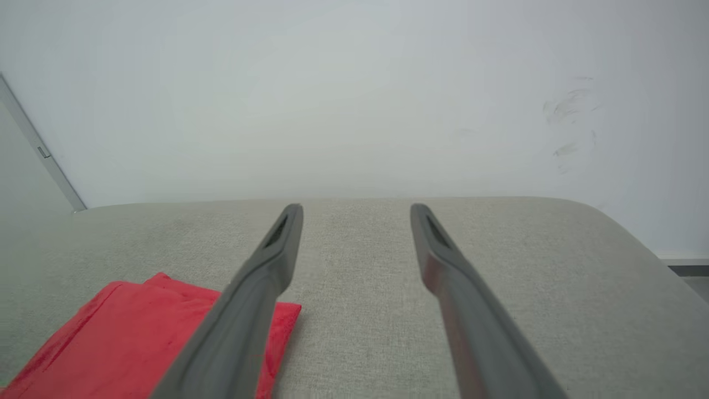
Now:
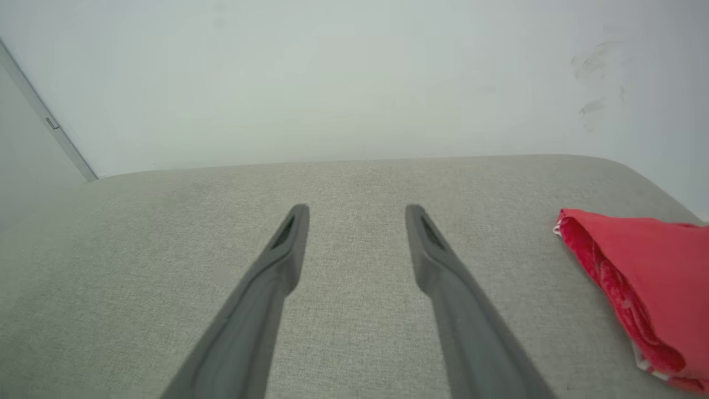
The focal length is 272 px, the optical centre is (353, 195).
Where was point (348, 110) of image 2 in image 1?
[333, 149]
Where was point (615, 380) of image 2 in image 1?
out of view
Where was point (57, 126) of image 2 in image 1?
[49, 155]
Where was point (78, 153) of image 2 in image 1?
[68, 181]
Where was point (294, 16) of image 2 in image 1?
[282, 62]
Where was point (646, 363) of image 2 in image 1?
out of view
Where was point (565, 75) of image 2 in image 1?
[539, 120]
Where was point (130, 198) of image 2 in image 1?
[111, 233]
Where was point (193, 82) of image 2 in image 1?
[185, 118]
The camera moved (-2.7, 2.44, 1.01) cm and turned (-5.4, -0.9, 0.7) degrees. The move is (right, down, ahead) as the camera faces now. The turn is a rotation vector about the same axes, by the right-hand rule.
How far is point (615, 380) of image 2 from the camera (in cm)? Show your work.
In image 1: out of view, so can't triangulate
Estimated depth ≈ 17.3 cm
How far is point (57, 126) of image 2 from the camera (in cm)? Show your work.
In image 1: (49, 155)
Lens distortion: too large to triangulate
Estimated depth ≈ 80.1 cm
